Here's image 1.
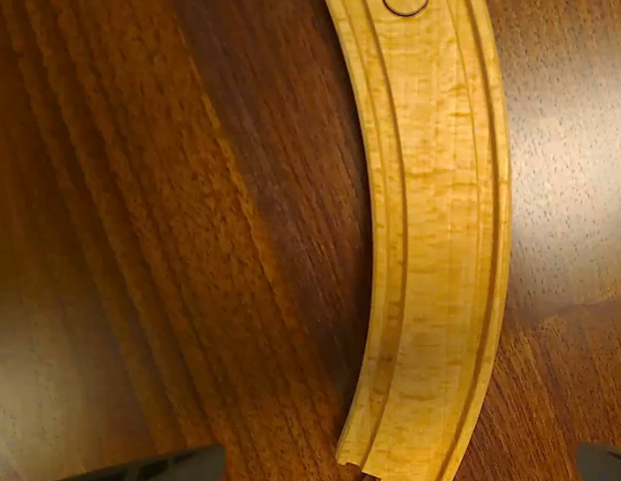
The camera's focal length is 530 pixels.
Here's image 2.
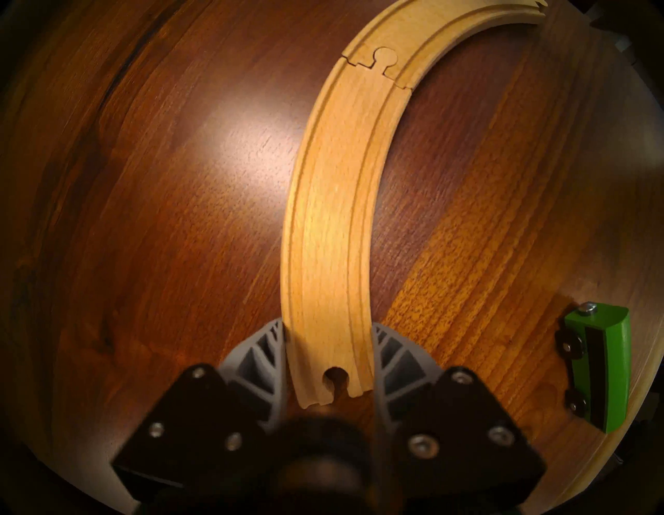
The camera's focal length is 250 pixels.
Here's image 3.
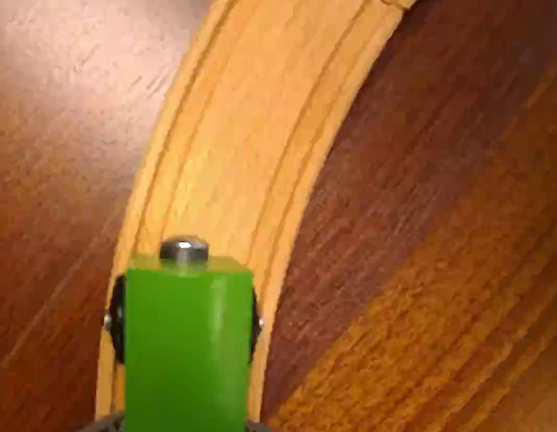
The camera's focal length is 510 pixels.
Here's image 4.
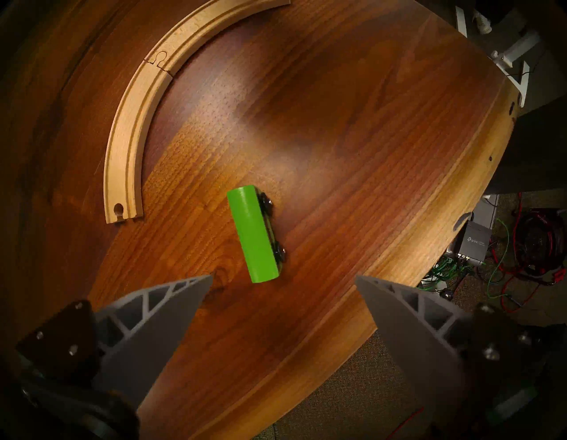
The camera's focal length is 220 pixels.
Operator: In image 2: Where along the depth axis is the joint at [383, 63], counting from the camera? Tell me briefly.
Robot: Looks like 112 mm.
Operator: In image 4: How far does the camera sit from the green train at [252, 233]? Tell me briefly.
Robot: Approximately 154 mm.
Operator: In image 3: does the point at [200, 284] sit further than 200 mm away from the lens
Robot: no
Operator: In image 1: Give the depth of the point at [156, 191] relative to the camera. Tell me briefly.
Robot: Close to 168 mm.
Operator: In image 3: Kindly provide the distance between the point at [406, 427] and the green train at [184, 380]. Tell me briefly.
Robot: Roughly 78 mm in a straight line.
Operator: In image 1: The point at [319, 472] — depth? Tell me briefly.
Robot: About 178 mm.
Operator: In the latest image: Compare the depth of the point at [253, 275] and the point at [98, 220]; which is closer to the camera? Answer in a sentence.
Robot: The point at [253, 275] is closest.
